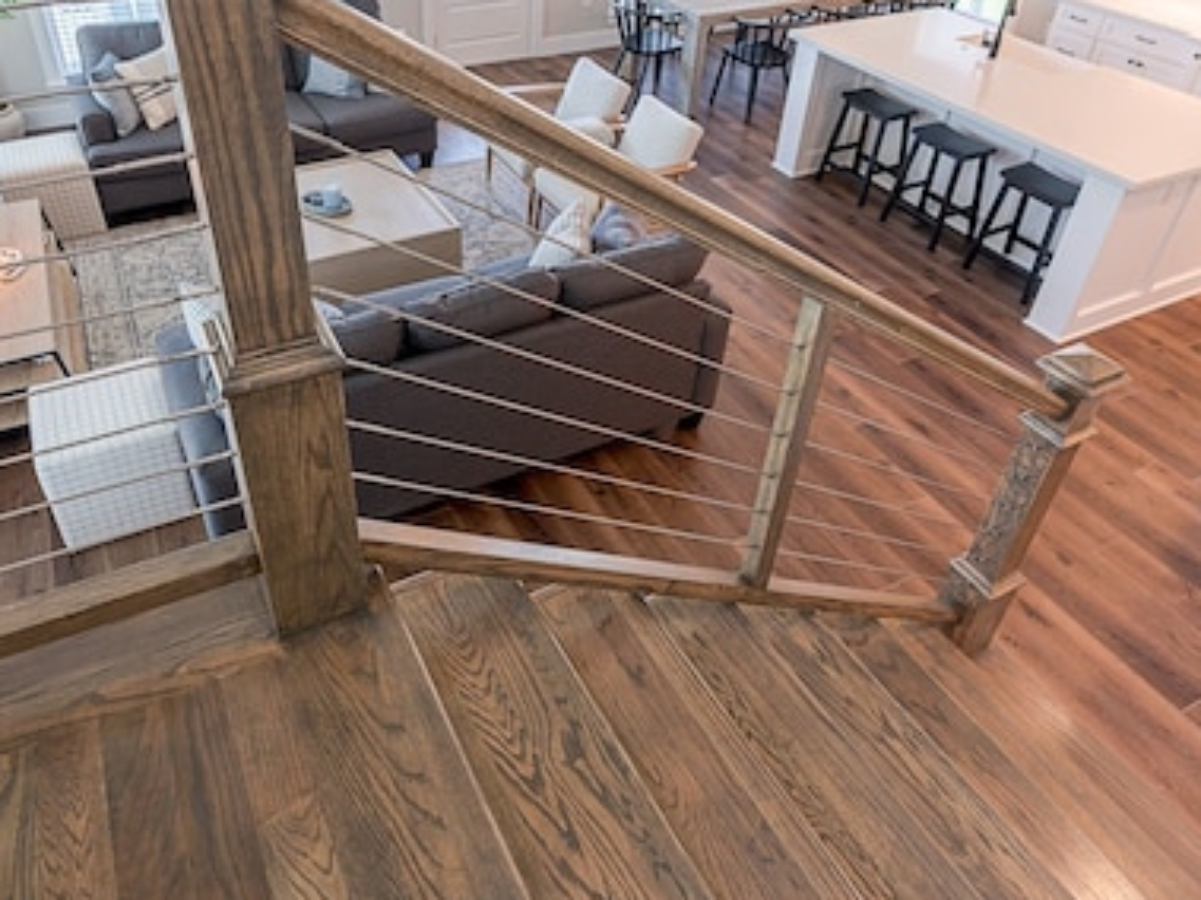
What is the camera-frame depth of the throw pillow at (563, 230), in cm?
359.4
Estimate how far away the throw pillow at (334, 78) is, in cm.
574.2
